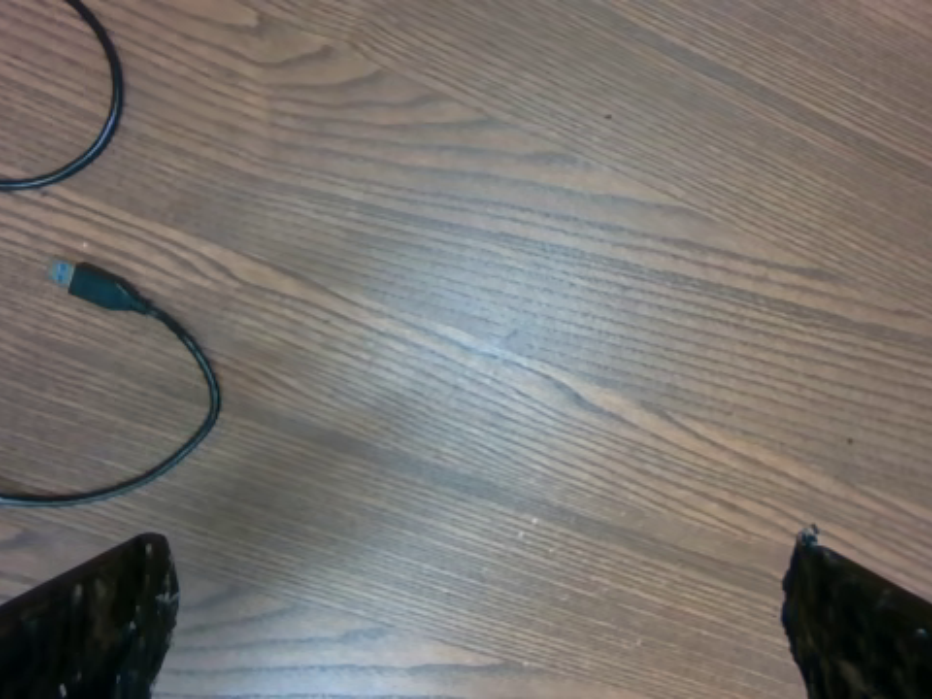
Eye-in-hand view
Question: Operator check: the small plug left or right of TCP?
A: left B: right
Answer: A

Question: From the fingertips, how far forward (along the gripper axis) is the small plug?
A: 0.212 m B: 0.044 m C: 0.096 m D: 0.466 m
Answer: A

